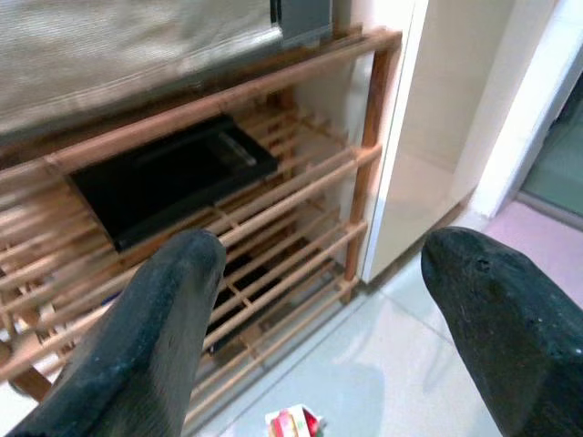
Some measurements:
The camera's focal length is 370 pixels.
### Depth order question: does pixel (487, 254) come after pixel (71, 120) going away from the camera?
No.

### Depth order question: does pixel (272, 211) come after pixel (480, 308) going away from the camera?
Yes.

### Depth order question: does pixel (233, 146) come after pixel (165, 208) going away from the camera?
Yes.

### Where along the depth axis is pixel (383, 121), counting from the camera?
24.3in.

### Kindly provide the distance between pixel (272, 211) and pixel (71, 120).
10.9in.

